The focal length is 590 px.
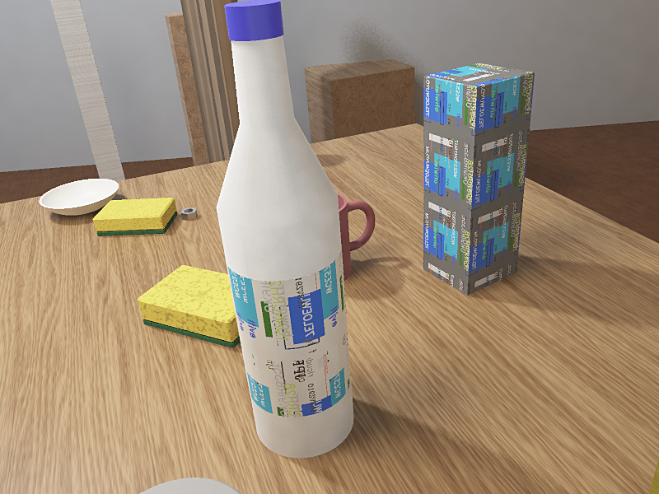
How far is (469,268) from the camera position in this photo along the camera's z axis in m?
0.573

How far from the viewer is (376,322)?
0.560 metres

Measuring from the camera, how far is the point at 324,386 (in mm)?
397

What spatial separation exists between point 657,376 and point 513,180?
0.210 metres

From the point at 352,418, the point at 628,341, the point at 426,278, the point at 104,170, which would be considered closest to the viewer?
the point at 352,418

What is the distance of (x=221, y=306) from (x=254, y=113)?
26.4 centimetres

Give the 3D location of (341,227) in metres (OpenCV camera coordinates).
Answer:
(0.012, -0.020, 0.601)

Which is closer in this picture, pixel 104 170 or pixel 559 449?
pixel 559 449

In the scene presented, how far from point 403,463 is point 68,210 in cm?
60.8

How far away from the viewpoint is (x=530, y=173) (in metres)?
2.666

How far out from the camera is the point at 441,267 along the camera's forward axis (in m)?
0.609

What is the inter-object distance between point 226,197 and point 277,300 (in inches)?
2.74

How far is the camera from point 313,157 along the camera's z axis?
348 mm

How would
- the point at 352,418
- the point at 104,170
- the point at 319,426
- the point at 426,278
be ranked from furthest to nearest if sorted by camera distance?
the point at 104,170 → the point at 426,278 → the point at 352,418 → the point at 319,426

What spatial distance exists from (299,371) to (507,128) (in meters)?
0.299

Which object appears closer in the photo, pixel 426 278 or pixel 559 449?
pixel 559 449

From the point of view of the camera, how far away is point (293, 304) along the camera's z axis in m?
0.359

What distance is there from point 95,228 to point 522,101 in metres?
0.572

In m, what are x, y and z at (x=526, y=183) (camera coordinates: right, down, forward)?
(0.278, -0.090, 0.825)

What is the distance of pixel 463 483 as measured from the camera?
15.44 inches

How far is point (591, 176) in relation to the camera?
2.582 metres

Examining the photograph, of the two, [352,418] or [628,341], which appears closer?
[352,418]

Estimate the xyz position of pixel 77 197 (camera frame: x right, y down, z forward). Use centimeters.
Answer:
(-38.2, -7.6, 88.8)
